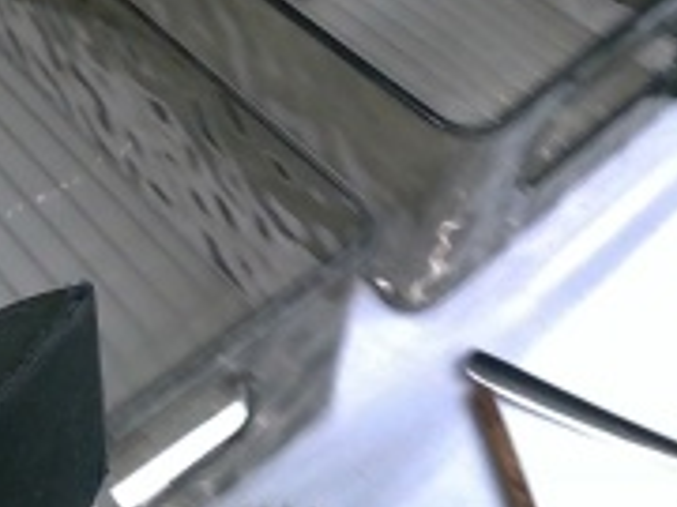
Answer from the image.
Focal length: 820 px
From the lens, pixel (223,95) is about 17.9cm away.
The z-distance from the camera to pixel (592,411) is 22.5cm.
The segment joining pixel (13,261) and pixel (223,95) has a length of 9.6cm.
Judging by eye, pixel (528,114) is 18.4cm from the camera.
Pixel (566,426) appears at a camera distance of 22.2cm.
Pixel (566,426) lies at a distance from pixel (592,411) of about 0.9cm.
